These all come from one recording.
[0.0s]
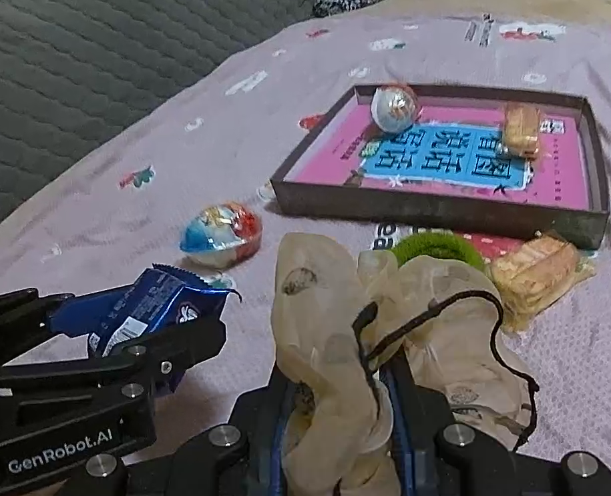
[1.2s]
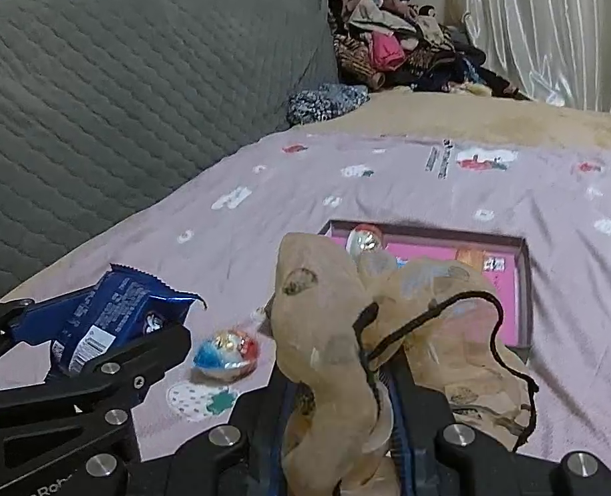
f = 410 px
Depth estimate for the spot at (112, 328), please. 0.158 m
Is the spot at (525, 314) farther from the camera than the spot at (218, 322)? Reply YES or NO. NO
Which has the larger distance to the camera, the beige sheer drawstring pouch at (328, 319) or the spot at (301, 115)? the spot at (301, 115)
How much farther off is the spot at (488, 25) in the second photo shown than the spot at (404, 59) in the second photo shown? 0.386 m
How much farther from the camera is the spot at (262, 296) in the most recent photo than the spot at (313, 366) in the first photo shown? 0.457 m
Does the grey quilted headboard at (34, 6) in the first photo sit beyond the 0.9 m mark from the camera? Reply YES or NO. NO
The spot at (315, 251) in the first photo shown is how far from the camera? 0.111 m
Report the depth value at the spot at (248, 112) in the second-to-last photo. 0.601 m
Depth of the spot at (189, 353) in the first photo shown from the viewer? 0.156 m
